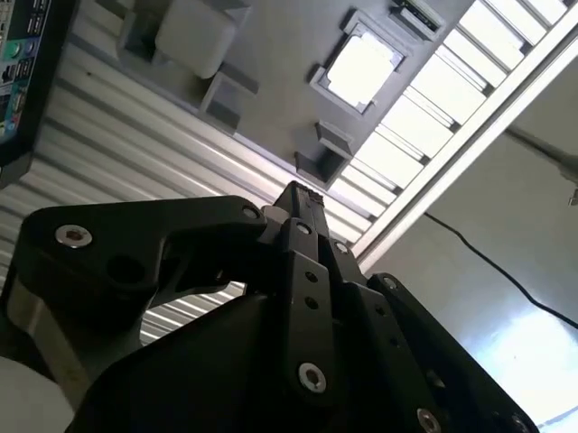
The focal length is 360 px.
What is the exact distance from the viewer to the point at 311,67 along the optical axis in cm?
29.4

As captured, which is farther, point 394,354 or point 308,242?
point 308,242

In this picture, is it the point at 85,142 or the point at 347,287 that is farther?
the point at 85,142

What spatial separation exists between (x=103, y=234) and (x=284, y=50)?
0.256m

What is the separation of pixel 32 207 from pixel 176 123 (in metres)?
0.184

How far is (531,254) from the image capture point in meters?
1.310

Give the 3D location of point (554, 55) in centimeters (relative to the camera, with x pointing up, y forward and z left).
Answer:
(13.6, 29.9, -22.6)

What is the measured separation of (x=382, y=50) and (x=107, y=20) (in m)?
0.218

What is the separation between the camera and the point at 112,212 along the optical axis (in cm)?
8.1

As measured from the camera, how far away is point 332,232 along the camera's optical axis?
1.285ft

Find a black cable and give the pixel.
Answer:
(488, 261)

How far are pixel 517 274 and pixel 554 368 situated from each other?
0.961m

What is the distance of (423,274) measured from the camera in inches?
55.60

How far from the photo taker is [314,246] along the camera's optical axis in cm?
11.1

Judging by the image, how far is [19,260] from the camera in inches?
2.66

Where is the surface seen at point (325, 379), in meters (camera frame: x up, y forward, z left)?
(-0.030, 0.064, -0.007)

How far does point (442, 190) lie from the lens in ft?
1.191

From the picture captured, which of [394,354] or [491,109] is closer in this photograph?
[394,354]
